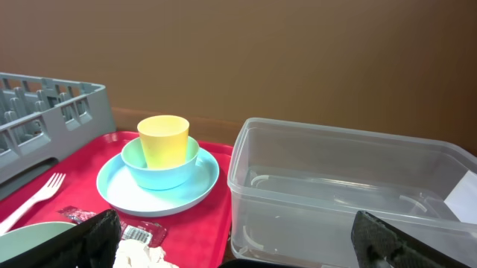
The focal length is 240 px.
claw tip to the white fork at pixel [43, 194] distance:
369 mm.
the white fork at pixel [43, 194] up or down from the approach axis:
Down.
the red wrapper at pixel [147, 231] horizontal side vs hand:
Left.
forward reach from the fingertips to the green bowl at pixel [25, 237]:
100 mm.
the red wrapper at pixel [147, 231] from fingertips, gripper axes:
108 mm left, 159 mm down, 144 mm forward.
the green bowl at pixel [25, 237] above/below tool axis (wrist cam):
121 mm down.
